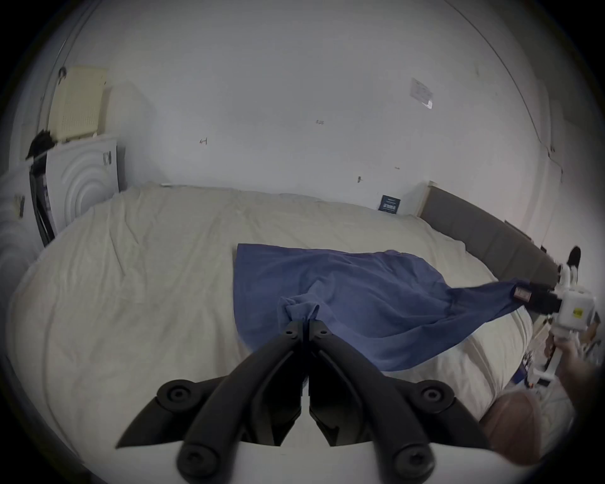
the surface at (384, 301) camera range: 0.35m
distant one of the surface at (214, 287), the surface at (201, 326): The surface at (214, 287)
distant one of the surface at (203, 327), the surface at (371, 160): The surface at (371, 160)
